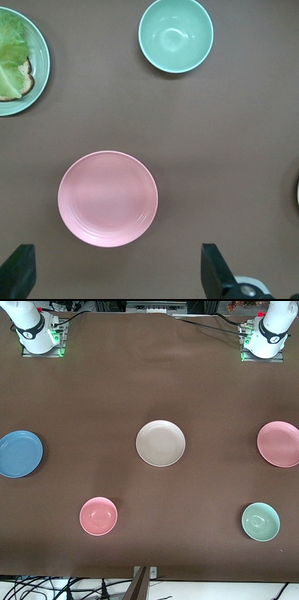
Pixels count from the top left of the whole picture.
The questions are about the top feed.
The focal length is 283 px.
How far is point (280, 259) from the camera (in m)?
0.61
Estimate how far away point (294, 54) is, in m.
0.57
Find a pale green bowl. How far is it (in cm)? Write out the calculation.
Pixel: (176, 33)
Edges: (138, 34), (213, 34)
Span in pixels = 213 - 138 = 75 px
Actual span ≈ 13.6 cm
Distance = focal length · actual span / span in pixels = 283 · 13.6 / 75 = 51.3 cm
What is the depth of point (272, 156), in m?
0.59
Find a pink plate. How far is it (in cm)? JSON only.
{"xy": [107, 197], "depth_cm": 58.4}
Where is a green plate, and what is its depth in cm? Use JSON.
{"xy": [41, 53], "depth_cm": 53.8}
